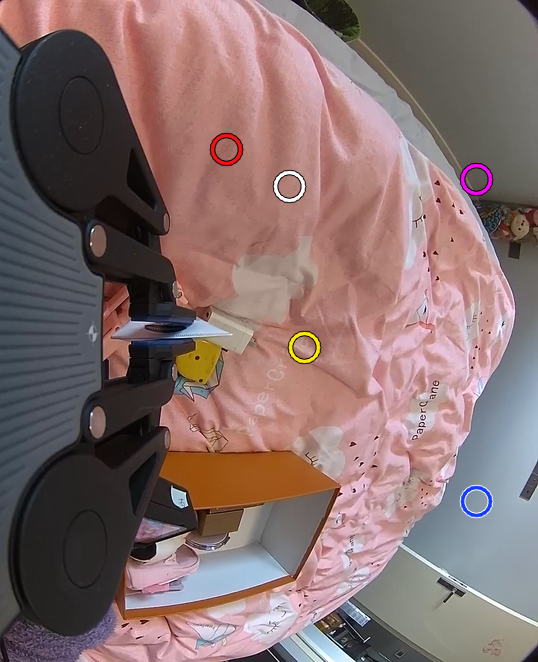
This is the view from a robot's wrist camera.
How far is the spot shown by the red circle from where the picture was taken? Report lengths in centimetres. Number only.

18.1

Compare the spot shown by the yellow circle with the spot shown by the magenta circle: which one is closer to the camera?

spot shown by the yellow circle

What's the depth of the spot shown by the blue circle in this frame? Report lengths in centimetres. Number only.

148.4

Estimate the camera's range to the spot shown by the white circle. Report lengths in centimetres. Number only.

22.1

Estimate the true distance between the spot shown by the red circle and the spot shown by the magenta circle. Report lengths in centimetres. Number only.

215.8

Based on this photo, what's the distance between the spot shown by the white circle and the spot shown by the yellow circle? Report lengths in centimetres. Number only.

22.1

